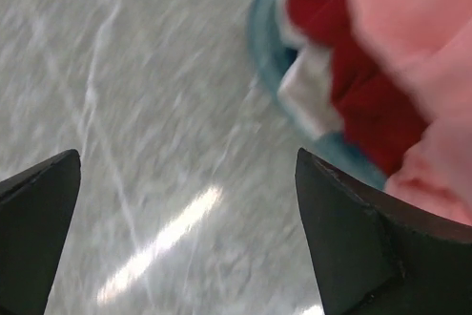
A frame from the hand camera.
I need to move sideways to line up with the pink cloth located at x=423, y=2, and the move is 10.5 centimeters to the right.
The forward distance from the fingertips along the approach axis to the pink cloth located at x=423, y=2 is 6.4 centimeters.
